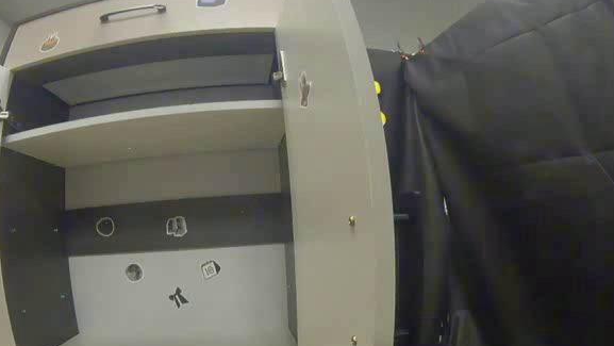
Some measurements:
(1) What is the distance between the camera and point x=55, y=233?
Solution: 56.1 cm
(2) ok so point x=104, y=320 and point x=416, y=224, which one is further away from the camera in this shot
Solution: point x=416, y=224
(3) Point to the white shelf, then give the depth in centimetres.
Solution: x=146, y=131, 49.1 cm
